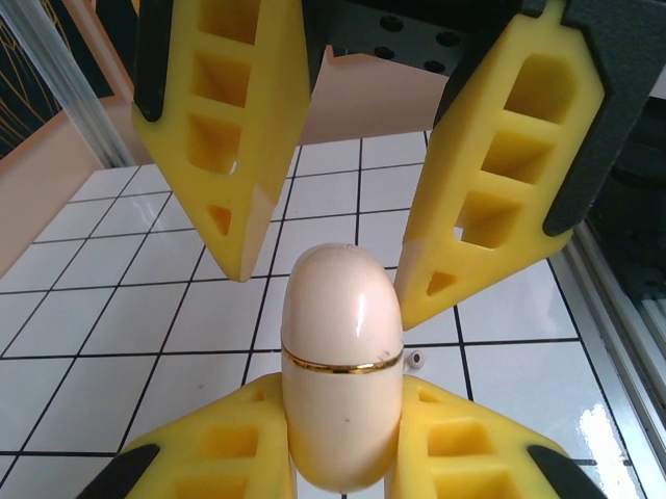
- Find the depth of pixel [388, 207]. Use m. Round it.
- Approx. 0.53 m.
- Find the depth of pixel [129, 248]. Use m. Round it.
- Approx. 0.56 m.
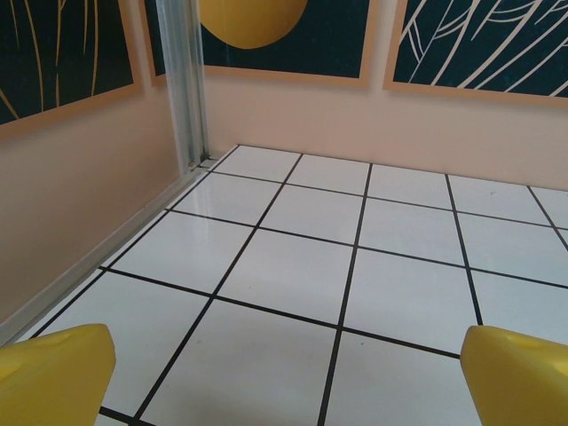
- Find the depth of pixel [37, 265]. Use m. Round it.
- Approx. 0.31 m.
- Find the depth of pixel [427, 239]. Use m. Round it.
- Approx. 0.35 m.
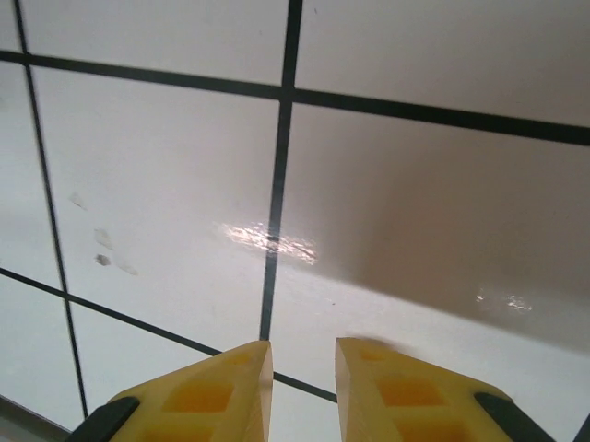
- Find the depth of pixel [151, 19]. Use m. Round it.
- Approx. 0.11 m.
- Find the depth of pixel [551, 319]. Use m. Round it.
- Approx. 0.09 m.
